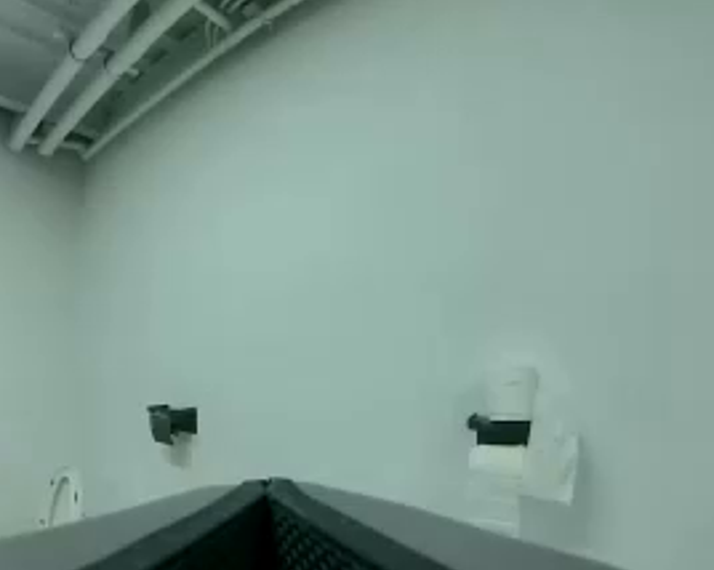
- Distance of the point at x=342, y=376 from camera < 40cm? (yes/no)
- no
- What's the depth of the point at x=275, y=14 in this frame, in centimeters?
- around 127.2cm
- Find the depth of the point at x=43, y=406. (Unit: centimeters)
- around 168.9cm
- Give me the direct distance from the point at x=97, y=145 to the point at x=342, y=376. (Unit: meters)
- around 1.985m
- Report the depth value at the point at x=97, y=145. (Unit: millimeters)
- around 1934mm
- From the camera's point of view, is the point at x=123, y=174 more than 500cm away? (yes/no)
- no
